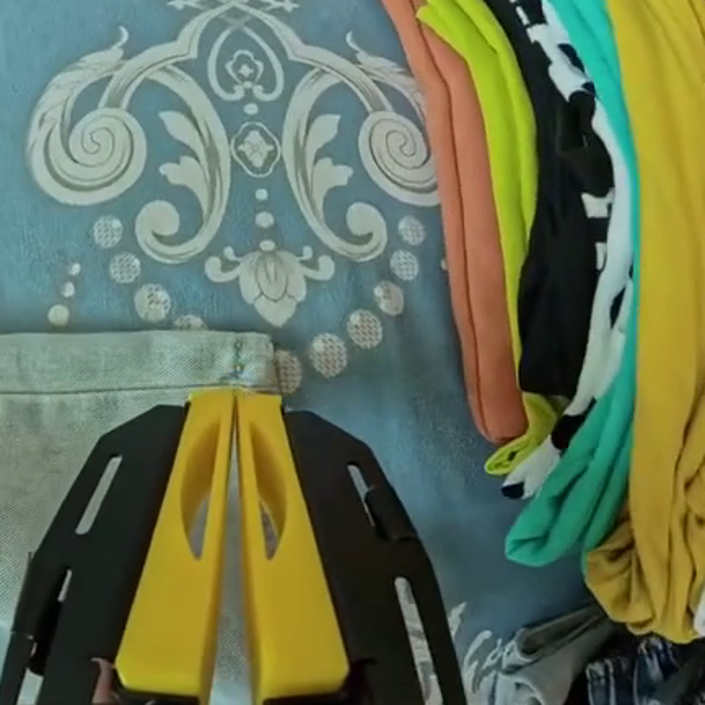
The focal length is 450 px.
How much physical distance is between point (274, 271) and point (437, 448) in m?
0.118

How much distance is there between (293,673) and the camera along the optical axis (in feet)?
0.180

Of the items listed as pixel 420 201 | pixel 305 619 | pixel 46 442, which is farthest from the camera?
pixel 420 201

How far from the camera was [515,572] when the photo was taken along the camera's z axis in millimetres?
237

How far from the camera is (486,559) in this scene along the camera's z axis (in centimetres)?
23.1

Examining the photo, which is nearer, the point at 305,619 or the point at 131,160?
the point at 305,619

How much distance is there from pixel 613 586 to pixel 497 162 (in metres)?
0.172

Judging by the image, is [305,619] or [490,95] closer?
[305,619]

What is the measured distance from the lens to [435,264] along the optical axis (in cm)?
24.1

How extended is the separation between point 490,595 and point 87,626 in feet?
0.766

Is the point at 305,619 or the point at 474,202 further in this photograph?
the point at 474,202

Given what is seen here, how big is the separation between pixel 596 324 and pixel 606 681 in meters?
0.172

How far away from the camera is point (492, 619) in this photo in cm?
23.0

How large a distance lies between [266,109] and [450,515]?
0.230 meters

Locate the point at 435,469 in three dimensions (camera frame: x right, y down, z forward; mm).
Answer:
(43, 57, 227)

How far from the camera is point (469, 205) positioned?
0.689 feet

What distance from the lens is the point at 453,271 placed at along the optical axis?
0.216 meters

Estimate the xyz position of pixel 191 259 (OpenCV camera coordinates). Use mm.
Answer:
(-73, -45, 203)

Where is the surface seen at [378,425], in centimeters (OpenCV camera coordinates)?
(1.3, 3.5, 22.0)

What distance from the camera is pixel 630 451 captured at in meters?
0.135

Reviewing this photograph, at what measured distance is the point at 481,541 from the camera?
23.1cm

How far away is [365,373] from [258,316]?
5.8cm

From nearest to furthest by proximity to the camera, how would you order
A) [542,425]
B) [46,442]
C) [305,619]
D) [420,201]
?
1. [305,619]
2. [46,442]
3. [542,425]
4. [420,201]
